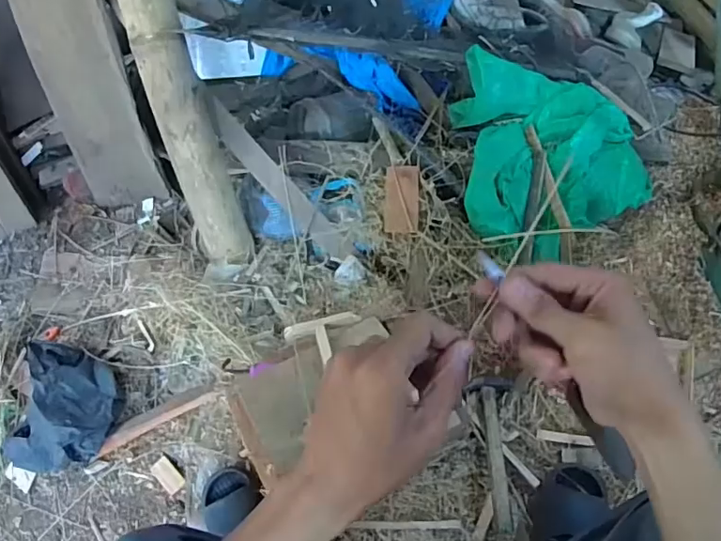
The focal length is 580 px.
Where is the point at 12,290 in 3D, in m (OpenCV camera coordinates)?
(-0.717, 0.057, 1.034)

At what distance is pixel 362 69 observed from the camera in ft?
3.367

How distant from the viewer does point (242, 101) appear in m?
1.163

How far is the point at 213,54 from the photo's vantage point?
3.645 feet

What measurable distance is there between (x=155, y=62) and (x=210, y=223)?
281 mm

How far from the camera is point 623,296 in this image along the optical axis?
0.309 m

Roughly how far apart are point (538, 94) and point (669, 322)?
453mm

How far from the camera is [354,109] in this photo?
42.40 inches

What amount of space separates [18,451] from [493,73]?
3.400ft

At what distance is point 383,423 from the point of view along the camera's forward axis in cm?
29.0

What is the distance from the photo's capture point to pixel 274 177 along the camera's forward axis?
3.105 feet

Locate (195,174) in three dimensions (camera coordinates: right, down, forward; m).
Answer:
(-0.258, -0.143, 0.865)

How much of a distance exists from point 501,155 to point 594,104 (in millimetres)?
205

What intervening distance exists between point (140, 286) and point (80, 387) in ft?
0.673

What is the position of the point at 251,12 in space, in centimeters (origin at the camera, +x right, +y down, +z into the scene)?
(-18.5, -41.2, 86.3)

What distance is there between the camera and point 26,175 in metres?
1.104

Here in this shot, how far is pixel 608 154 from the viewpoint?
906 millimetres
